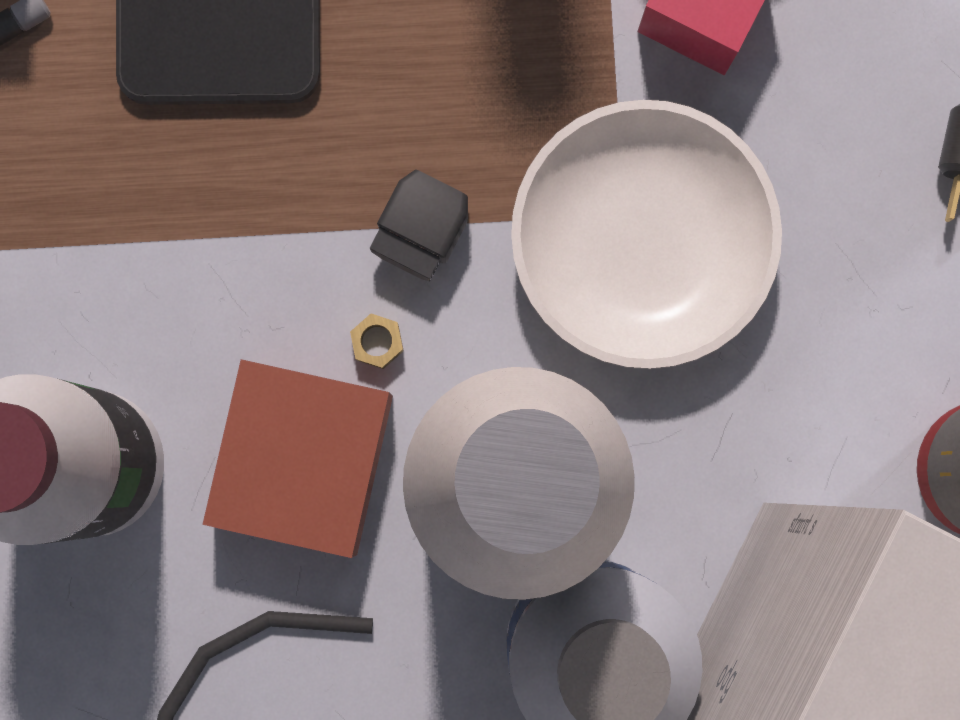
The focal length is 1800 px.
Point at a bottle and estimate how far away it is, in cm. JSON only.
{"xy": [518, 483], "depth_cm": 37.1}
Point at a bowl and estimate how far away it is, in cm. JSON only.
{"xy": [646, 234], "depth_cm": 60.3}
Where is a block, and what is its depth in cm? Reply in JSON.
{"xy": [298, 459], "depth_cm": 57.7}
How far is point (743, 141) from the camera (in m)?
0.589
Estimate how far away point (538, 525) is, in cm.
37.0
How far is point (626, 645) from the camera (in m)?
0.482
